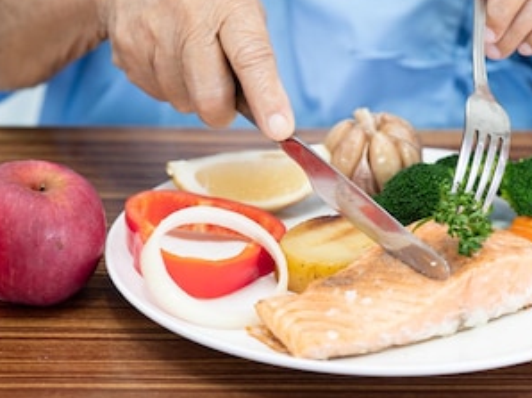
[request] Could you estimate how far the silver knife is from the camera? In inches, please.
[reply] 35.8 inches
[request] Could you estimate how far the grilled fish fillet is from the camera? In inches, please.
[reply] 33.9 inches
[request] Could you estimate how far the white plate is from the camera? In inches, please.
[reply] 33.2 inches
